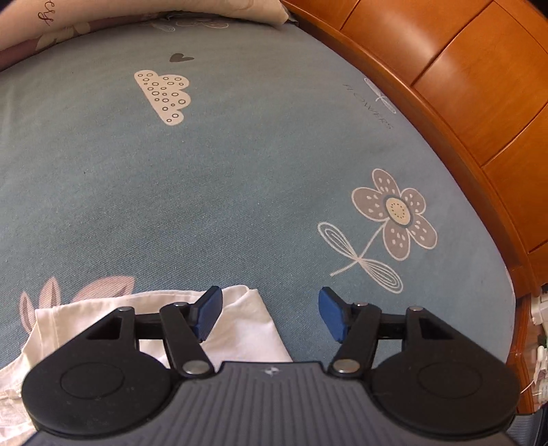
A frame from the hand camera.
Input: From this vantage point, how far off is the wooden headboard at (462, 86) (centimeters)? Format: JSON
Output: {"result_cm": 38.8}
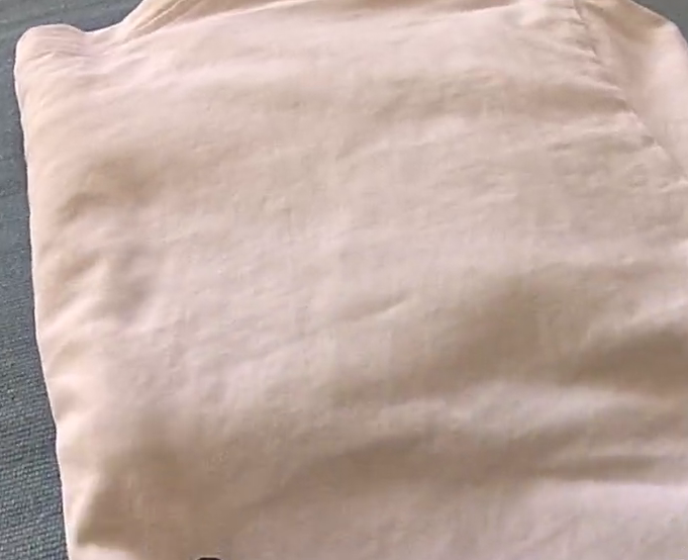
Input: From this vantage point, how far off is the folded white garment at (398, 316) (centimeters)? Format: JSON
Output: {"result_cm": 18.2}
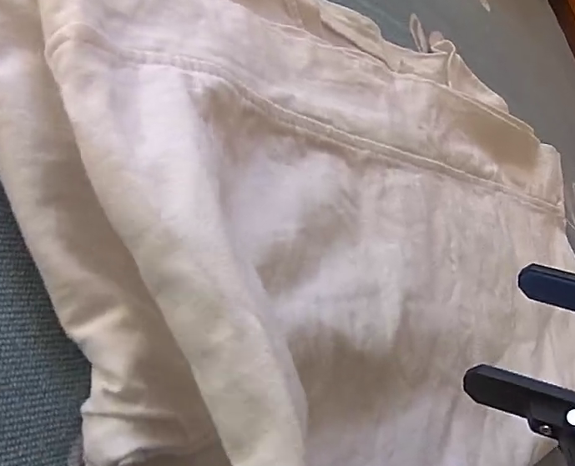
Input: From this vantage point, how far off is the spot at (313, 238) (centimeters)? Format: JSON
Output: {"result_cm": 23.3}
